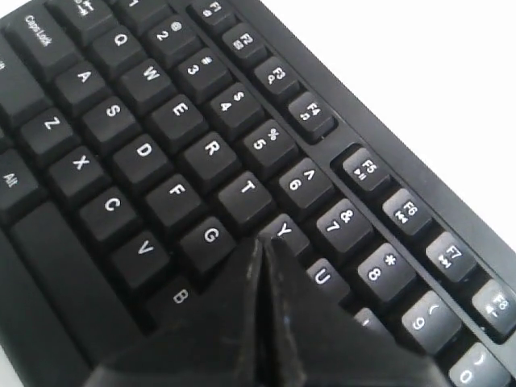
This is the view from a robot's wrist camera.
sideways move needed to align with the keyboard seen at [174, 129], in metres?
Left: 0.030 m.
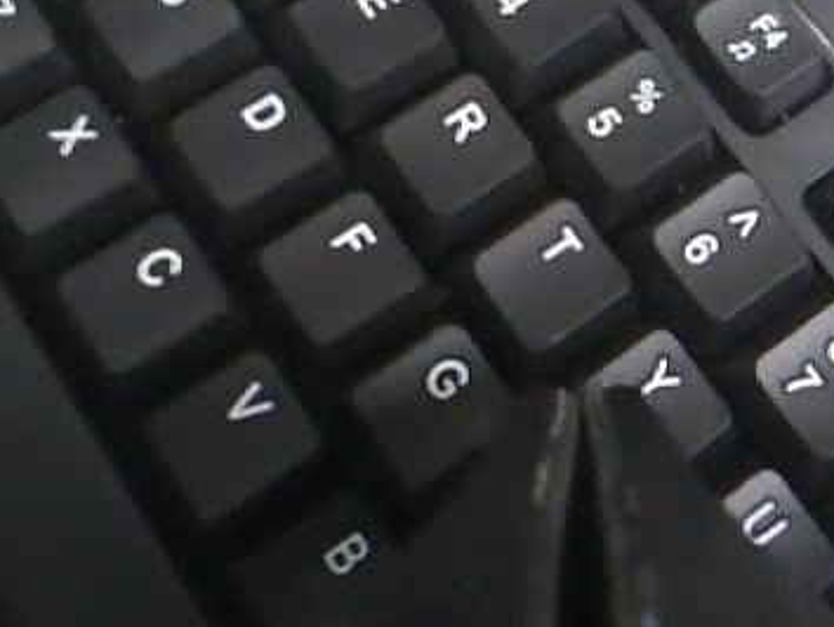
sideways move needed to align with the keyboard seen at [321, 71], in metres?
Left: 0.030 m.
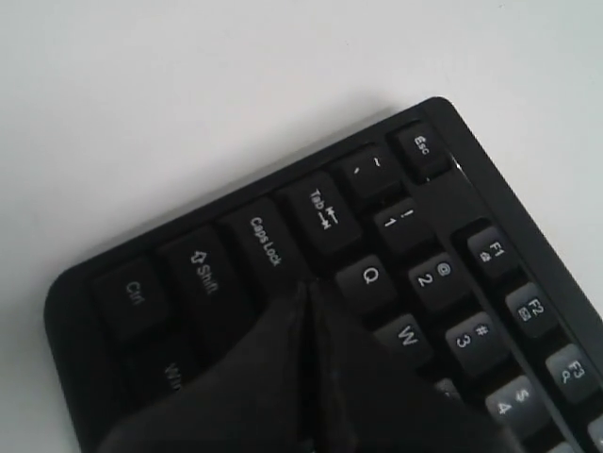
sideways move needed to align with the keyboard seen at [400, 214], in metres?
Right: 0.028 m.
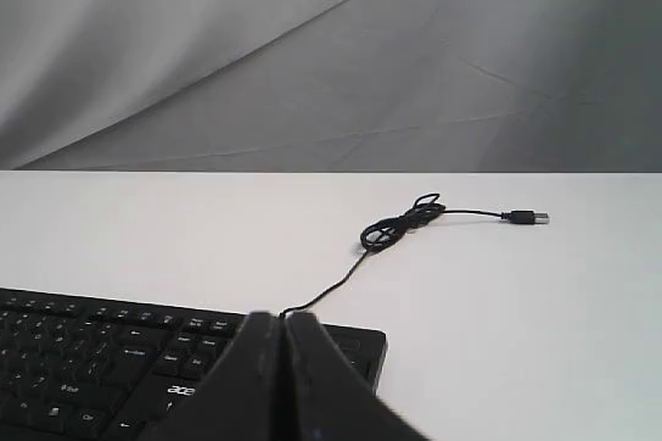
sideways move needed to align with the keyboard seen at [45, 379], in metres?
Left: 0.148 m.
